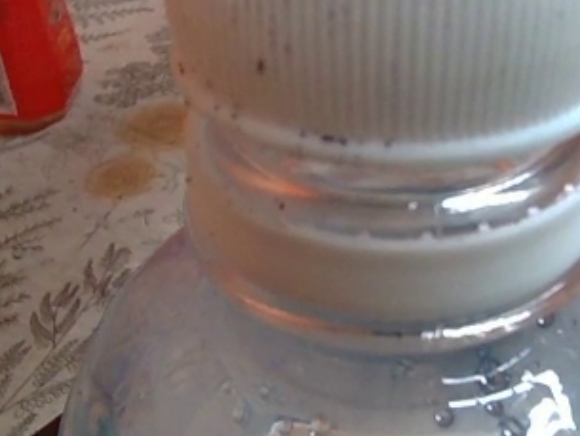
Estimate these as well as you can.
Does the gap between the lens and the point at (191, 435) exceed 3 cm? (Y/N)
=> Y
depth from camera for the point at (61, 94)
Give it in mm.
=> Approx. 341 mm
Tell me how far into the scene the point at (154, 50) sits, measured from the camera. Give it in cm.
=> Approx. 40.4 cm
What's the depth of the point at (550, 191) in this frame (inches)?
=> Approx. 2.4 in
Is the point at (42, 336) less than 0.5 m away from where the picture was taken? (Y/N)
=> Y
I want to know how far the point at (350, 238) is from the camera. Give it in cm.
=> Approx. 6.1 cm
